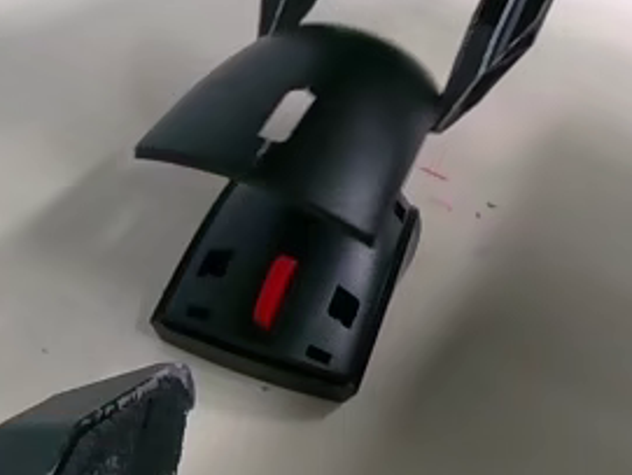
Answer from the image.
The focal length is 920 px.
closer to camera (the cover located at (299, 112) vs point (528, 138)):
the cover located at (299, 112)
